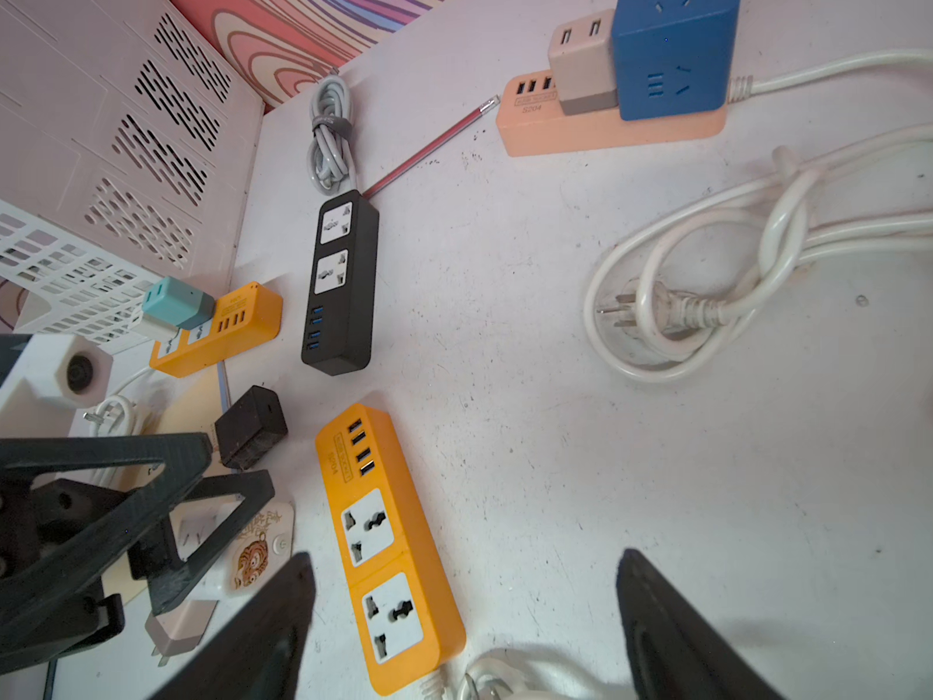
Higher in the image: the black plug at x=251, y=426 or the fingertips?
The black plug at x=251, y=426
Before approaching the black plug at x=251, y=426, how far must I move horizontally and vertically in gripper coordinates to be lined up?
Left 184 millimetres; down 114 millimetres
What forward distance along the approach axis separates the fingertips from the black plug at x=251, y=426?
About 204 millimetres
